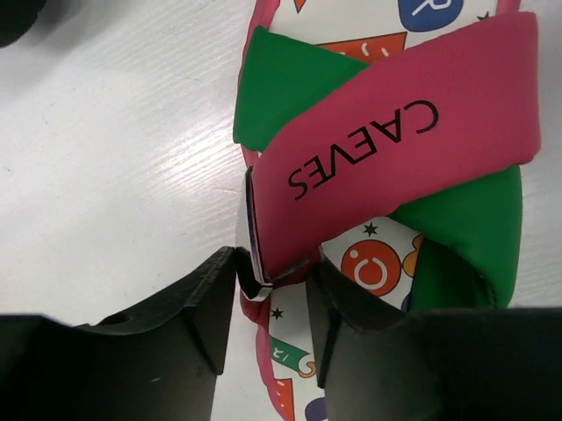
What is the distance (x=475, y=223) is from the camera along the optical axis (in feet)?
0.330

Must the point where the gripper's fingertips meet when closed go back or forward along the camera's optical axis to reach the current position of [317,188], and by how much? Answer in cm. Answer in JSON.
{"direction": "back", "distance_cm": 4.2}

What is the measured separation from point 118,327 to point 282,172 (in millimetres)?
68

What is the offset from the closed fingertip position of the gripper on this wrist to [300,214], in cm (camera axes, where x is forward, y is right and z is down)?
(-3.8, 1.1, -1.7)

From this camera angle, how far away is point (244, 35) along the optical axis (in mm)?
168

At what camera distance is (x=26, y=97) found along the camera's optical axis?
0.200 metres

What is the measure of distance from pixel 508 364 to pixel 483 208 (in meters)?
0.080

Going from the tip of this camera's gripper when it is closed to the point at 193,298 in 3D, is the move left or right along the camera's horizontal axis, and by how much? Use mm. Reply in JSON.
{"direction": "left", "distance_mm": 17}

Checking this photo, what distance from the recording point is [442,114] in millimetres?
93

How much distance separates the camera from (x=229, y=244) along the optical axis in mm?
200

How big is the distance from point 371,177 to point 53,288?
0.782 ft

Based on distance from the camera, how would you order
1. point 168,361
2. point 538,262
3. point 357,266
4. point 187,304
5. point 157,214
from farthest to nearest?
point 157,214, point 538,262, point 357,266, point 187,304, point 168,361

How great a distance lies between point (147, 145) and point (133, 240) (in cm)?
6.1

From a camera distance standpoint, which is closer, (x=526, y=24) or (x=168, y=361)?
(x=168, y=361)

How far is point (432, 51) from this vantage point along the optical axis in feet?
0.311

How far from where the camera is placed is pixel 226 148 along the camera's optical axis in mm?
185

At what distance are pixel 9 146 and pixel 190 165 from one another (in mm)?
121

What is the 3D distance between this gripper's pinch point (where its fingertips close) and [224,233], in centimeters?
5.8

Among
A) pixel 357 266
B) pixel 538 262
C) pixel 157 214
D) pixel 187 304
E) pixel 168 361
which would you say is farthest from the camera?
pixel 157 214

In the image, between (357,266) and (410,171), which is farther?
(357,266)

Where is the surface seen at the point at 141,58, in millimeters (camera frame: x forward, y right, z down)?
(181, -75, -84)

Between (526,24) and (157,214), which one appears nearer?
(526,24)

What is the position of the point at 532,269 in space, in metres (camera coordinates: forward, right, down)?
(0.171, 0.126, 0.027)

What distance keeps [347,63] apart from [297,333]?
119 millimetres

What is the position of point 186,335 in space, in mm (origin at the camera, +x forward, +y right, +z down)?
(75, -21, 26)

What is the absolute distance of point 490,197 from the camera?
99mm

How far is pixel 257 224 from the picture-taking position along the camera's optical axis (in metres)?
0.121
